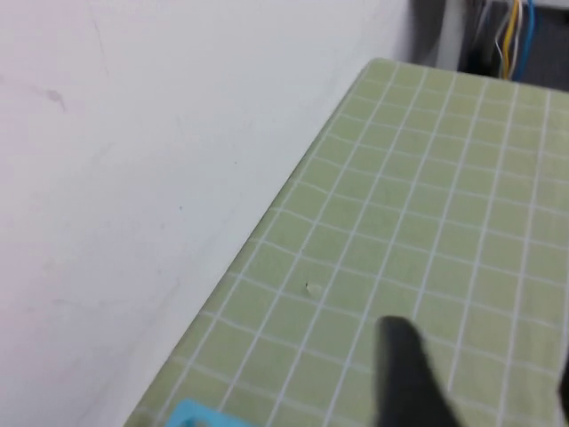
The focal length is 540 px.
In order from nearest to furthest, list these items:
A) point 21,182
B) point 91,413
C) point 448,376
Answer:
1. point 21,182
2. point 91,413
3. point 448,376

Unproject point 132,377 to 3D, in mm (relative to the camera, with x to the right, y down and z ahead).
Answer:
(-113, 115, 398)

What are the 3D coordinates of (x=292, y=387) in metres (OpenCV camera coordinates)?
(0.004, 0.130, 0.419)

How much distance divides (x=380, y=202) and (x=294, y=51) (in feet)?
0.578

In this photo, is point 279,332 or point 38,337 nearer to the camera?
point 38,337

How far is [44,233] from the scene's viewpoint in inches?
10.53

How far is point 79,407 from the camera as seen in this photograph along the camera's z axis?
345mm

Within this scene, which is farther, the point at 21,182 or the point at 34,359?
the point at 34,359

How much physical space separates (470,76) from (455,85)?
0.111ft

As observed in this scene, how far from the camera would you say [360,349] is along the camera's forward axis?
0.437 metres

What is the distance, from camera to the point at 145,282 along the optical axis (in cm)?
37.2

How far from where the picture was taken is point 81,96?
0.262 metres

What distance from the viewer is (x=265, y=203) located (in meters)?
0.539

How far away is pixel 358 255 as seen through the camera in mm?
507

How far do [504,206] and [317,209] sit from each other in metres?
0.187

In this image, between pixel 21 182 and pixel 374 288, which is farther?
pixel 374 288

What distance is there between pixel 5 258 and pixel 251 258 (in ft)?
0.909

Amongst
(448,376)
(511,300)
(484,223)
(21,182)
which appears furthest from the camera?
(484,223)

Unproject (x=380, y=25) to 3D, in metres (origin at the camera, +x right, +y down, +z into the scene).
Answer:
(0.123, -0.258, 0.723)

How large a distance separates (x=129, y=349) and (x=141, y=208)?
0.107 meters

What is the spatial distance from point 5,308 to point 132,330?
125mm

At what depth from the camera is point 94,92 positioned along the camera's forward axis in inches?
10.59

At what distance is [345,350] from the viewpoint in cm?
43.6
